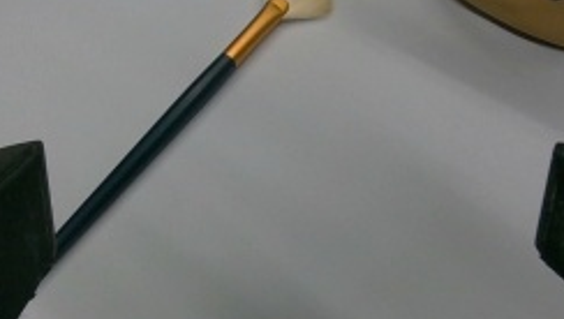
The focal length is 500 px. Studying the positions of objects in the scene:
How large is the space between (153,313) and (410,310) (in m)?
0.073

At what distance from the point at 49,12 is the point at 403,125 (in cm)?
14.8

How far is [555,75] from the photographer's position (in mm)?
185

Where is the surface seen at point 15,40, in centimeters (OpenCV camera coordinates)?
(-10.7, -4.8, 19.2)

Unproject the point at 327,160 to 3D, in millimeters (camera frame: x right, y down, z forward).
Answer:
(15, 0, 169)

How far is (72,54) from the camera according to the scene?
7.43 inches

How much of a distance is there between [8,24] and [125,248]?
11.3cm

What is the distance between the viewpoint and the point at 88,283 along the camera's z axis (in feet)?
0.490

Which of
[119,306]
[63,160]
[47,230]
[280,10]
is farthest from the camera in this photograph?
[280,10]

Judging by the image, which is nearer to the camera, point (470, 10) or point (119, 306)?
point (119, 306)

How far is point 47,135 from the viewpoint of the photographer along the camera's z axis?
0.172 meters

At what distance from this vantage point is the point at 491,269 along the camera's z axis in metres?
0.153

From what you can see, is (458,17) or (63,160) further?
(458,17)

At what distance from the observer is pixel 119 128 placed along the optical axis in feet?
0.570

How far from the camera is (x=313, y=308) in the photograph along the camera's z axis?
147 millimetres

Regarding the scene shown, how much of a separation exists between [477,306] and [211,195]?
0.085 meters

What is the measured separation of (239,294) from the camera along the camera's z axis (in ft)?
0.487

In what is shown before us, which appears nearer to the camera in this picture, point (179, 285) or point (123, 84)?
point (179, 285)

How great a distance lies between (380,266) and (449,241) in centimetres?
2.3

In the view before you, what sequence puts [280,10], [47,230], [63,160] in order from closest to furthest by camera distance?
[47,230], [63,160], [280,10]

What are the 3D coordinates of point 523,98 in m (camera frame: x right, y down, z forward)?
(0.085, -0.022, 0.180)

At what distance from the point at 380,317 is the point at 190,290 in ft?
0.179

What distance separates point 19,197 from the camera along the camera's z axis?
7.4 cm
